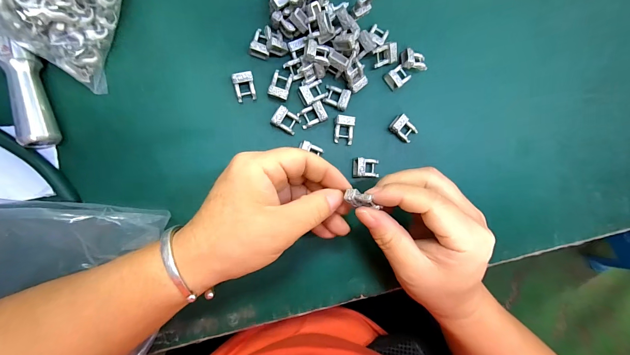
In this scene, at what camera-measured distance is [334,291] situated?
0.258 metres

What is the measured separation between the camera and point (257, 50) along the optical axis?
0.244m

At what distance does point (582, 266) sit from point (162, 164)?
140.9 centimetres

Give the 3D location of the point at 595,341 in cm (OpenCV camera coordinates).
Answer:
(104.0, 60.8, 110.9)

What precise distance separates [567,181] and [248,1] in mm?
348

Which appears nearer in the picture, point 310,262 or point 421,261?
point 421,261

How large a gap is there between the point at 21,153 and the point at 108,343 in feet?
0.501

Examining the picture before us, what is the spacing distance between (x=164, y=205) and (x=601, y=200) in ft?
1.346

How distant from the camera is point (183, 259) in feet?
0.573

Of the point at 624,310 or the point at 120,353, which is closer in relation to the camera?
the point at 120,353

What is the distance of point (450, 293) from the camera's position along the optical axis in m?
0.198

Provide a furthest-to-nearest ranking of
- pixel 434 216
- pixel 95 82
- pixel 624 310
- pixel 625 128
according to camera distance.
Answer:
pixel 624 310
pixel 625 128
pixel 95 82
pixel 434 216

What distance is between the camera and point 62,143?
0.229 m

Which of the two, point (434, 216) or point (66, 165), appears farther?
point (66, 165)

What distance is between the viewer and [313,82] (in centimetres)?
25.5

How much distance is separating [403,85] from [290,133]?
4.40 inches

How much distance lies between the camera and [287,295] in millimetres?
250

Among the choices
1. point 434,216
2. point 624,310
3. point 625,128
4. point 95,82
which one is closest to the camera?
point 434,216

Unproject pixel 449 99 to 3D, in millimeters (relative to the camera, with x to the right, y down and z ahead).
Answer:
(126, -74, 281)

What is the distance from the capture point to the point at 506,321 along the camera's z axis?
23.6 centimetres

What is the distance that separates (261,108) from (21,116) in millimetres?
166

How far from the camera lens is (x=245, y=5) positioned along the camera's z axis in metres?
0.251

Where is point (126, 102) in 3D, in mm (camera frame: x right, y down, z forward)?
(-149, -59, 237)
